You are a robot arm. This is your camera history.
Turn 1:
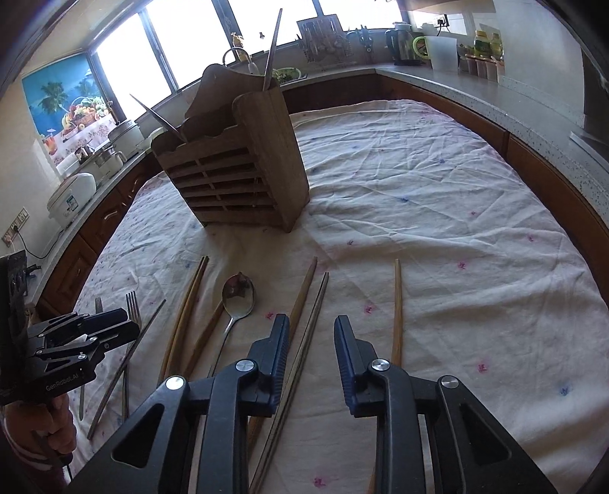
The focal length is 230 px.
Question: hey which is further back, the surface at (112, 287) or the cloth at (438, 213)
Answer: The surface at (112, 287).

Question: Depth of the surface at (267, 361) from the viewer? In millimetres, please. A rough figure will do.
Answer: 79 millimeters.

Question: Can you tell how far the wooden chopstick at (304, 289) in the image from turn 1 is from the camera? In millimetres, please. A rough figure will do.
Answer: 184 millimeters.

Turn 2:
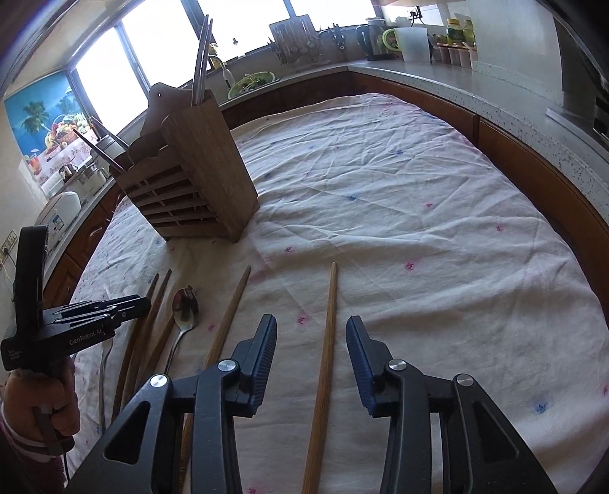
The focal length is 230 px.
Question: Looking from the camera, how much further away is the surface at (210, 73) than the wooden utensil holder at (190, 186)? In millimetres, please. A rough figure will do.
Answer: 959 millimeters.

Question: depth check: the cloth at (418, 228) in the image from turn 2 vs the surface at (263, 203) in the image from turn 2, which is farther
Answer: The surface at (263, 203) in the image from turn 2.

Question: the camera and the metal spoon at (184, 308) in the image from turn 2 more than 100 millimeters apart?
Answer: Yes.

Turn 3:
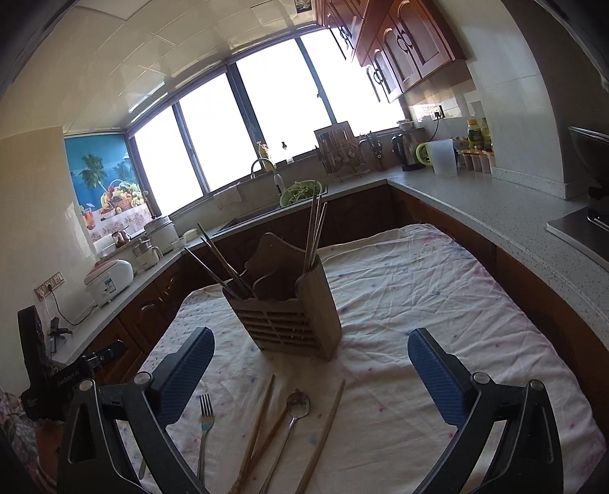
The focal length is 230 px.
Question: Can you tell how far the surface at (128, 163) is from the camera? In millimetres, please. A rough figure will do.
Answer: 1766 millimeters.

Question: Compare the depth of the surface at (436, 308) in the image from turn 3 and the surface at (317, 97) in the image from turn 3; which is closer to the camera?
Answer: The surface at (436, 308) in the image from turn 3.

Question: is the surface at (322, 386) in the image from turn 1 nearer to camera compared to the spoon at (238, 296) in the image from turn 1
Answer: Yes.

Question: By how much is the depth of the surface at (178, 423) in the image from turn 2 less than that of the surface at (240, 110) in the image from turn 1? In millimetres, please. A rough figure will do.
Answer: 91 millimeters.

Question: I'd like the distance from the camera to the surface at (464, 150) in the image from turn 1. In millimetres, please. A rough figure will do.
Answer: 250 millimeters.

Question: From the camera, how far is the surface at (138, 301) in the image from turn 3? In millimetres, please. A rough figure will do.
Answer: 1027 millimeters.

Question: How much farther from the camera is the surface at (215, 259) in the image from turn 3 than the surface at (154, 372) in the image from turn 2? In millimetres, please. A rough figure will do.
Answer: 1337 millimeters.

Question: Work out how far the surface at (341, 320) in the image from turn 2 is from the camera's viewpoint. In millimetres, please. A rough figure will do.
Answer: 144 millimeters.

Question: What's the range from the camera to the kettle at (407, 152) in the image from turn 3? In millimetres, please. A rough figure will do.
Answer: 1170 millimeters.

